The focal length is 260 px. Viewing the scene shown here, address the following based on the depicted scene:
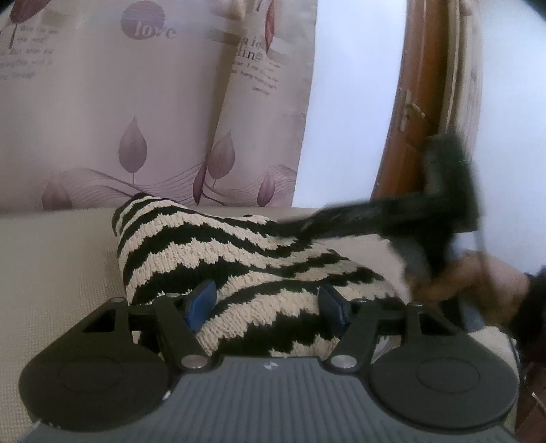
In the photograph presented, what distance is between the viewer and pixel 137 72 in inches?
11.84

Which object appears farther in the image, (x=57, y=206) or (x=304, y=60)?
(x=304, y=60)

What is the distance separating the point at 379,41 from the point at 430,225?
0.784 meters

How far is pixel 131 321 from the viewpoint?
8.2 cm

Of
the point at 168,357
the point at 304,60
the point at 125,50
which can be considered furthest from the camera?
the point at 304,60

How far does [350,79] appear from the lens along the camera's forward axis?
60.5cm

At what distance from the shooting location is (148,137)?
36.7 cm

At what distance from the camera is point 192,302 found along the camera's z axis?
0.328ft

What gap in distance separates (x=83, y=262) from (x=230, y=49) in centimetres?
40.9

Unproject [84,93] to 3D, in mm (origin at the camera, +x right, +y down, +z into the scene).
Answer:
(-265, -192, 258)

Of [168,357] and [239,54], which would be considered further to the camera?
[239,54]

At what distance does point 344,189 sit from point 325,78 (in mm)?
354

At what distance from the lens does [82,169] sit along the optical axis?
0.309 m

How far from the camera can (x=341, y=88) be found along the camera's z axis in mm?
602

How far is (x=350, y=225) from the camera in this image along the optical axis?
0.179 m

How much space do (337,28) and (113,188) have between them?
655mm

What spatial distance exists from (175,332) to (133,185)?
0.383 m

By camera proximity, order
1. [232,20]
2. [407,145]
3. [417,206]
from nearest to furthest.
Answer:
[417,206] → [232,20] → [407,145]

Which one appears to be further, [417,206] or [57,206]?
[57,206]

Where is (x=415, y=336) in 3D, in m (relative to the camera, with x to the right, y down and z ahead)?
(0.046, 0.035, 0.065)

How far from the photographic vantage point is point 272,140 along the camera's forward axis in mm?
502

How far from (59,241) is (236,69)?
36.8 cm

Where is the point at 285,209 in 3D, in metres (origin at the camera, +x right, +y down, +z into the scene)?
(0.040, -0.036, 0.573)
